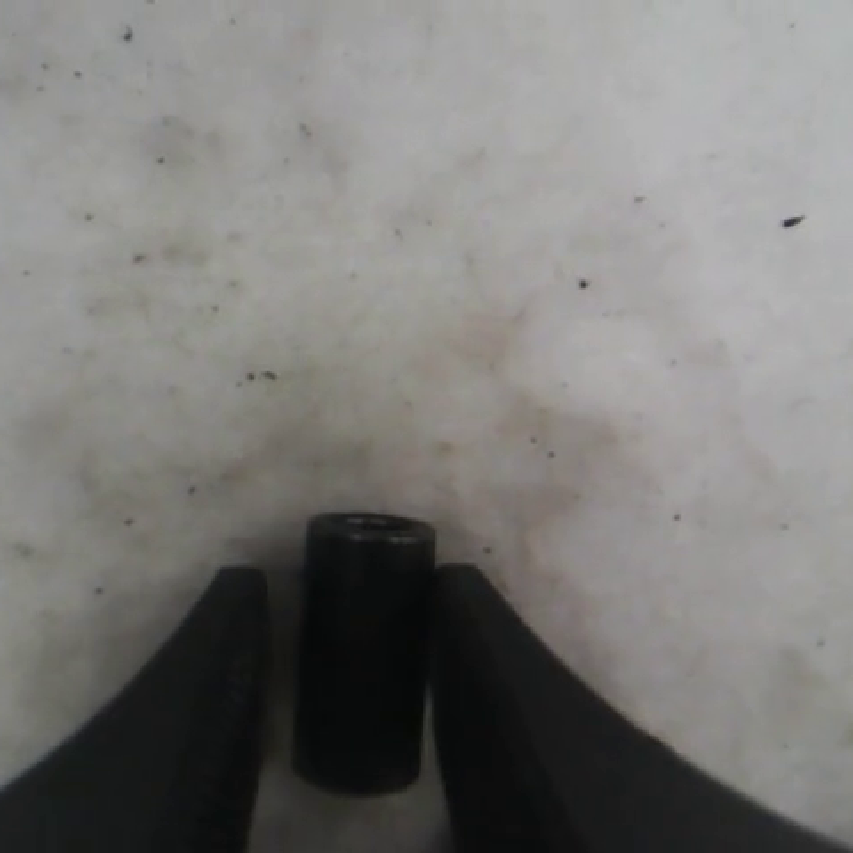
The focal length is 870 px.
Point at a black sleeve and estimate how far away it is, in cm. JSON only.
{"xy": [366, 647], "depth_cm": 10.9}
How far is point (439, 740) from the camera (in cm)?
11.2
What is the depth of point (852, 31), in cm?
13.2
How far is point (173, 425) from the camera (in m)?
0.122
